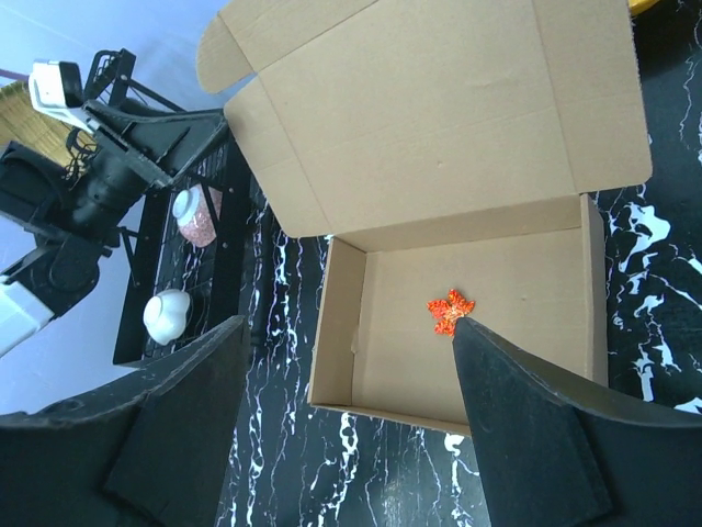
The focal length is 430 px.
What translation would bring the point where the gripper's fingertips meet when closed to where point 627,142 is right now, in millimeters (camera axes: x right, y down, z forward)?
(170, -97, 113)

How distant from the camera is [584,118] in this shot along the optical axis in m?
0.279

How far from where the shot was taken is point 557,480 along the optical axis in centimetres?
7.3

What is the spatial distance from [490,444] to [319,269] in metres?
0.472

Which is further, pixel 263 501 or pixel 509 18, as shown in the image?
pixel 263 501

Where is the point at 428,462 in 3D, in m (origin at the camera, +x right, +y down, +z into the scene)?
(0.068, 0.182, 0.401)

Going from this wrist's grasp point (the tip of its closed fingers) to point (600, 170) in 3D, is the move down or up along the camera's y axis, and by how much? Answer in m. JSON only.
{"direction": "up", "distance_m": 0.086}

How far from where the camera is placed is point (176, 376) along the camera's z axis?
0.300 feet

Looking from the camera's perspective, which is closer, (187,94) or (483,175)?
(483,175)

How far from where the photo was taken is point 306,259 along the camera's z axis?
59.4 cm

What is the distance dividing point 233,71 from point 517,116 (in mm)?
267

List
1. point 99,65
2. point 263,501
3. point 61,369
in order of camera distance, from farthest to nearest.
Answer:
point 61,369 > point 99,65 > point 263,501

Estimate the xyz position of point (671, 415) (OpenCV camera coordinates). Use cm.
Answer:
(4.8, 2.2, 6.5)

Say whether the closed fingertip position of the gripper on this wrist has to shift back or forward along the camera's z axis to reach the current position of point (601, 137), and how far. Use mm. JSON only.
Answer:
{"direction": "forward", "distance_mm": 127}

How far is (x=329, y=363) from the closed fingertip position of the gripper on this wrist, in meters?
0.321

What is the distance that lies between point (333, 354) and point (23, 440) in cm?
42.4

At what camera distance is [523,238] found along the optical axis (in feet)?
1.309

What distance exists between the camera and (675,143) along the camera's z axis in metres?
0.339

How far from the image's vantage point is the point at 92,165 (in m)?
0.420

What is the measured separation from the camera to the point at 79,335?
0.784 metres

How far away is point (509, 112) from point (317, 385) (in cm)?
30.8

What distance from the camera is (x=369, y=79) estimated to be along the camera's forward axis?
1.161ft

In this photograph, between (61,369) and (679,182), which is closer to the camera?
(679,182)

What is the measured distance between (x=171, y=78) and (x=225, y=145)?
0.138 m

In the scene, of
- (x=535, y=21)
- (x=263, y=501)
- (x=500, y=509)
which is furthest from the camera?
(x=263, y=501)

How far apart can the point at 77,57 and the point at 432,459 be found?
78.7 centimetres

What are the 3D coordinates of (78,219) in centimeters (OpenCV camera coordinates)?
(-27.1, -4.8, 41.6)
